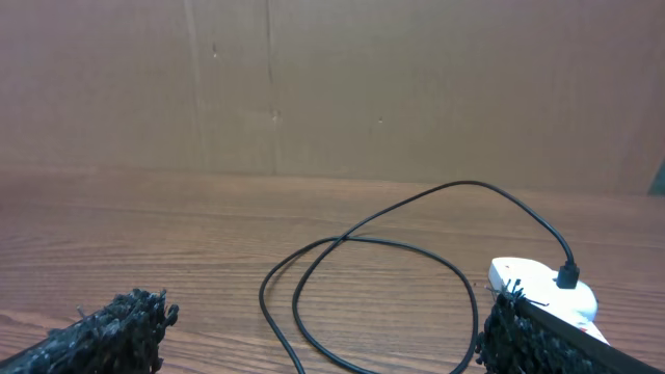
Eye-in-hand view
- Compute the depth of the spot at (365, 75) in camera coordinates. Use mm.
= 569
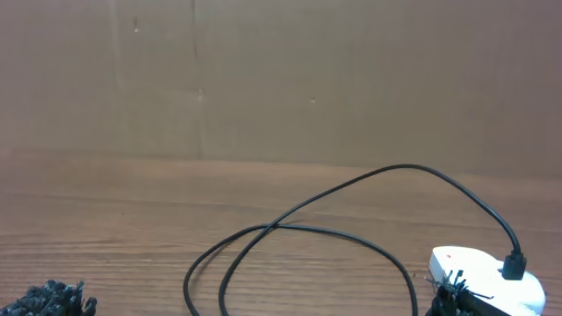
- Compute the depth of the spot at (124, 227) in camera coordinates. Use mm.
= 444
